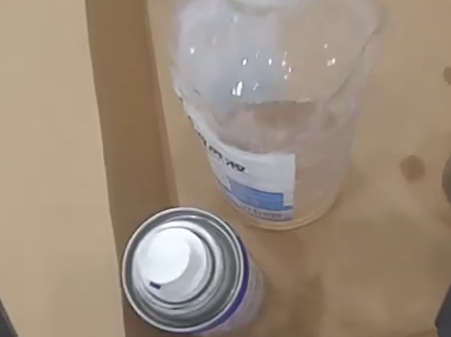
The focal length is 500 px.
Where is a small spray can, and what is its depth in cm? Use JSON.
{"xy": [184, 276], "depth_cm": 15.6}
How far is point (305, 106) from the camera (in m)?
0.137
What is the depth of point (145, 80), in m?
0.284
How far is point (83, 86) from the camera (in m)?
0.232
